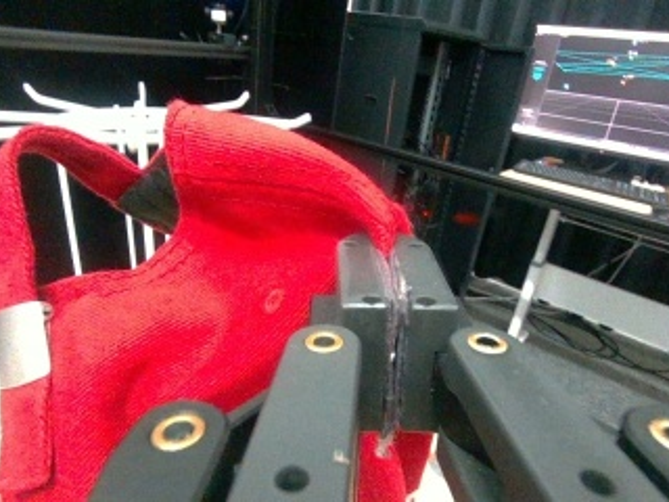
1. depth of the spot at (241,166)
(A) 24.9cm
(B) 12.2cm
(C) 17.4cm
B
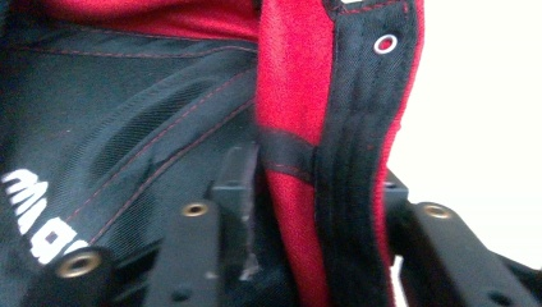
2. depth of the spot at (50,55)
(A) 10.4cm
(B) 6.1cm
A
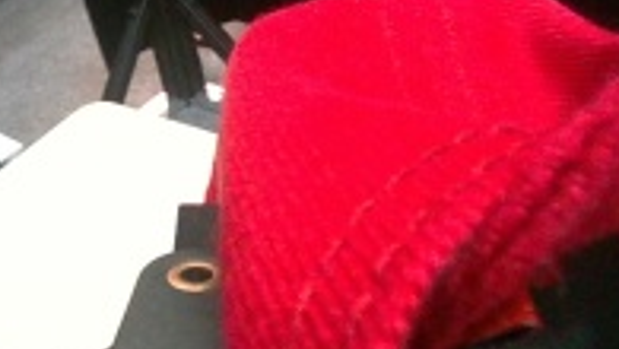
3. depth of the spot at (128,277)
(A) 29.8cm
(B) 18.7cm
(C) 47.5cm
C
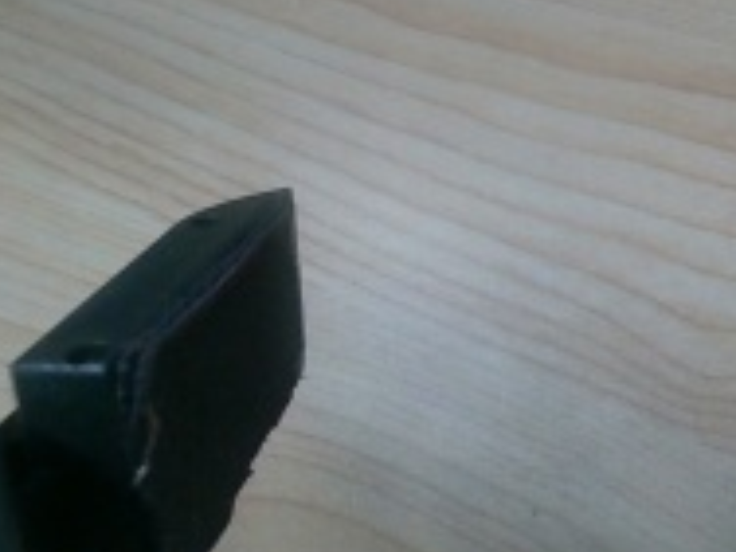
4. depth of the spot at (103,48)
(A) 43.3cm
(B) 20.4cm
B
